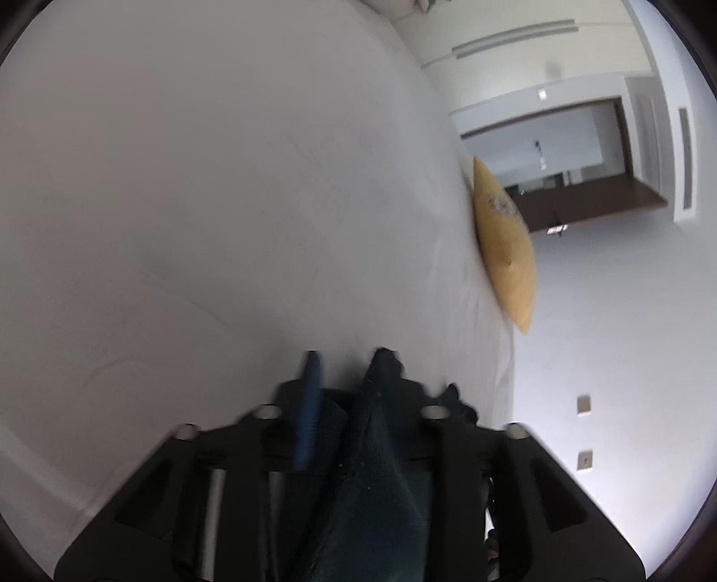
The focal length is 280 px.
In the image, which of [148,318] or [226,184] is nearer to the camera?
[148,318]

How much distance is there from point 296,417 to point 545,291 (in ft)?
8.345

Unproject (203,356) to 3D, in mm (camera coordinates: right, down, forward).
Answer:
(-71, 32, 120)

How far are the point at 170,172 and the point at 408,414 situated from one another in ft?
0.521

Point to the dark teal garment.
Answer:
(381, 447)

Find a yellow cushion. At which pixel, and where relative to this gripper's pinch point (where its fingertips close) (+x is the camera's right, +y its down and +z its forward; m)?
[506,250], offset (0.352, -0.125, 0.421)

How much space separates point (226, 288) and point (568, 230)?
313.7cm

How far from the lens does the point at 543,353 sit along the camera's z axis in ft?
5.478

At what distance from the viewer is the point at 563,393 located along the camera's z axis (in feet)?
4.562

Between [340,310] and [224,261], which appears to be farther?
[340,310]

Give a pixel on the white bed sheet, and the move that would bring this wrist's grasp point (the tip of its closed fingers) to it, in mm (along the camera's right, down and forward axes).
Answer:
[224, 202], offset (-73, -86, 14)

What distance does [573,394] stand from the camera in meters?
1.334

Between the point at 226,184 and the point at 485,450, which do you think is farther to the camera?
the point at 226,184

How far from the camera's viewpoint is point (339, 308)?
8.20 inches

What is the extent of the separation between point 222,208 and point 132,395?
110 mm

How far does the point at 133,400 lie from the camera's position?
86 mm

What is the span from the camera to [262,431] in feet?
0.227

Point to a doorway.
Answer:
(573, 166)

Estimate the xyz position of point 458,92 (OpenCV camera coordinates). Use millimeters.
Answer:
(878, -1605, 1691)

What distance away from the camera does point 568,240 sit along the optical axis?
6.869 feet

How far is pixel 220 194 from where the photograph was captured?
0.467ft
